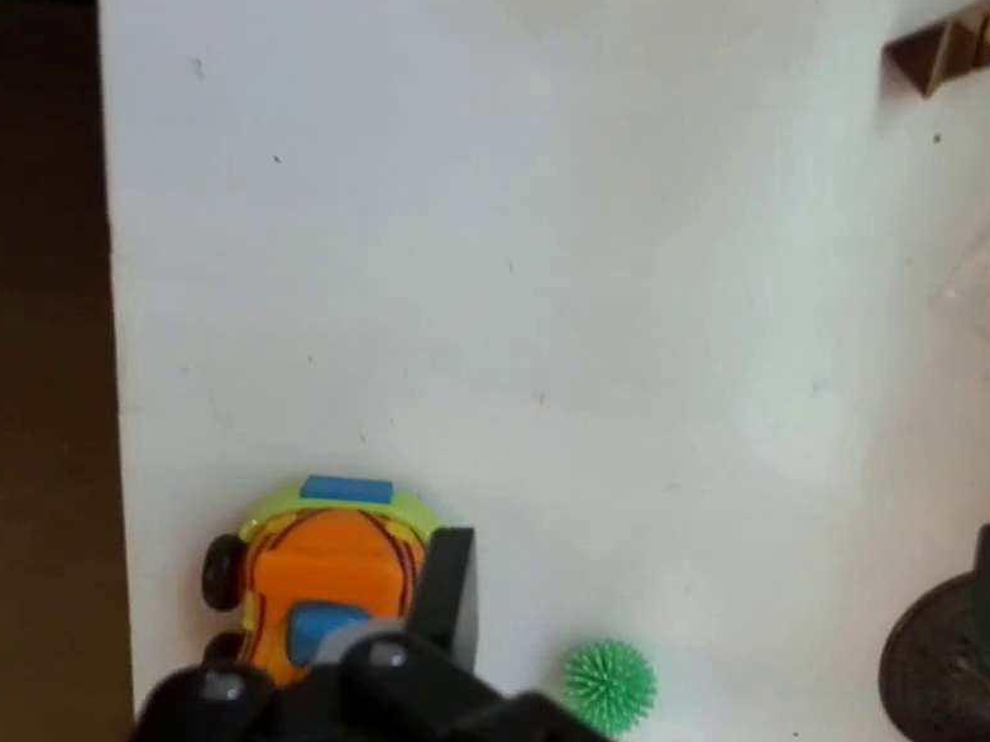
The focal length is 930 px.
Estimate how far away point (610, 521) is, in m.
0.371
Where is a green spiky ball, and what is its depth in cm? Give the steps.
Location: (608, 688)
Edge pixels: (573, 648), (643, 719)
Apparent span = √((643 - 573)² + (719 - 648)²) = 100 px
Real span ≈ 3.8 cm
Depth = focal length × real span / apparent span = 930 × 3.8 / 100 = 35.3 cm
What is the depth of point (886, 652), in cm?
39.9
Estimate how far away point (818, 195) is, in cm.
33.7
